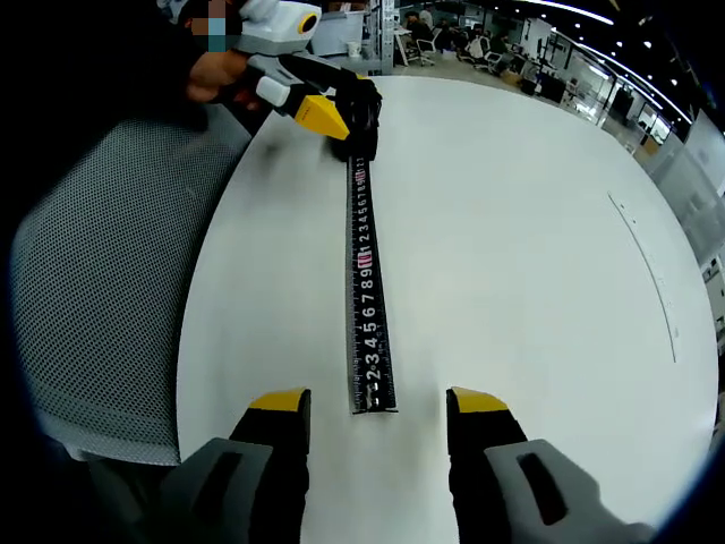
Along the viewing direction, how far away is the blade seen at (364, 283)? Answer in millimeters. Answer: 159
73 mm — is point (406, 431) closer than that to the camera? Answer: no
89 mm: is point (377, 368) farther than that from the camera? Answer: yes
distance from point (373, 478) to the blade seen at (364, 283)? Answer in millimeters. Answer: 129
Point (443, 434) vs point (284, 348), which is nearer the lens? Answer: point (443, 434)
